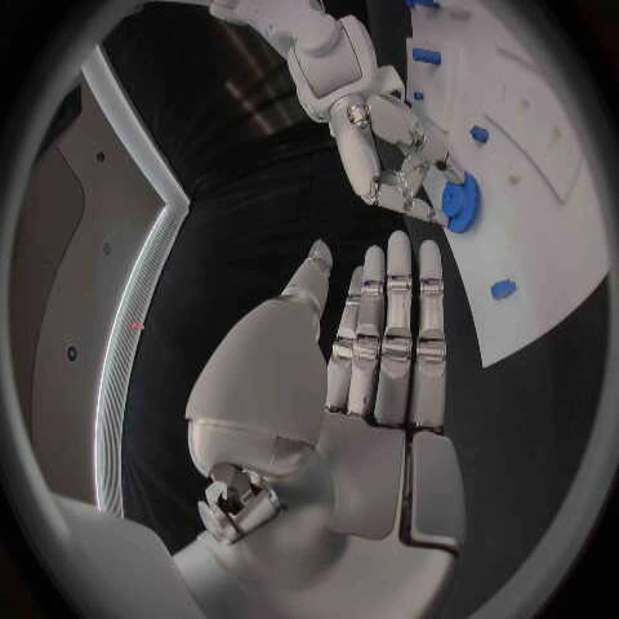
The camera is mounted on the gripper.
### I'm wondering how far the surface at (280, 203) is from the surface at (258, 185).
That's roughly 374mm.

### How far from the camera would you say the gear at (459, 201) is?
The gear at (459, 201) sits about 150mm away.

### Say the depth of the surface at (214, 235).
About 1135mm.

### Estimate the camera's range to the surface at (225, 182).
The camera is 1435mm from the surface at (225, 182).

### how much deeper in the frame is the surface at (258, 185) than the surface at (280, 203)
Roughly 175mm.

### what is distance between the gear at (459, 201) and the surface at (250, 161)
Roughly 1691mm.

